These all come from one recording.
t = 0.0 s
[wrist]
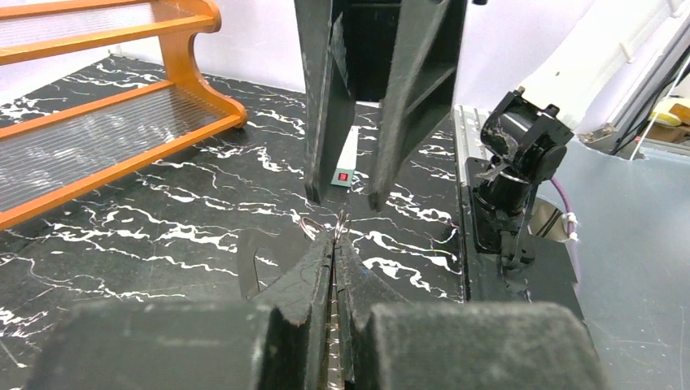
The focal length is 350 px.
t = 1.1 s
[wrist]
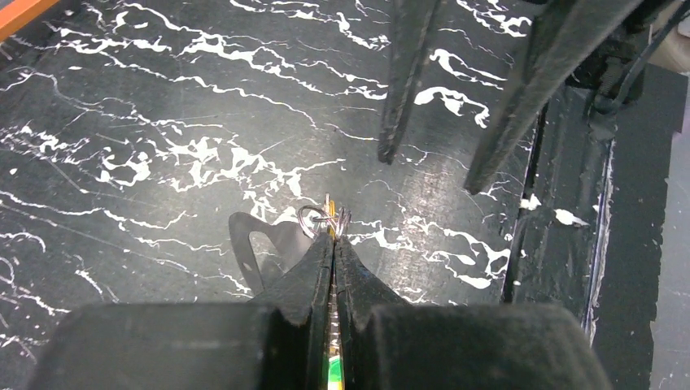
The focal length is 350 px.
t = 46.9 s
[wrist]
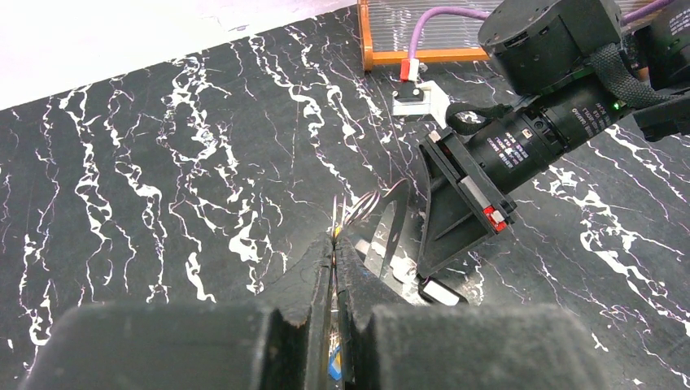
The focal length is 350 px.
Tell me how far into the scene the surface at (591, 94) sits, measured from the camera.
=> ~9.6 inches.
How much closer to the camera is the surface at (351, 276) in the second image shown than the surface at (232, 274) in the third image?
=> 9.7 inches.
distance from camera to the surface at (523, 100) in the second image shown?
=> ~3.9 inches.
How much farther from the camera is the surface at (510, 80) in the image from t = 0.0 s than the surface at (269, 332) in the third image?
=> 24.3 inches.
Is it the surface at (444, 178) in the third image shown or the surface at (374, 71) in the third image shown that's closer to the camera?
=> The surface at (444, 178) in the third image shown.
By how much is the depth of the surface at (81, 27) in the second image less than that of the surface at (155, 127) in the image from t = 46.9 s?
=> 5.2 inches.
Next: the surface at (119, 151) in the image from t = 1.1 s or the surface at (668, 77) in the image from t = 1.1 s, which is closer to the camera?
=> The surface at (119, 151) in the image from t = 1.1 s.
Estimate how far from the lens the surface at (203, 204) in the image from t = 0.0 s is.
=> ~16.7 inches.
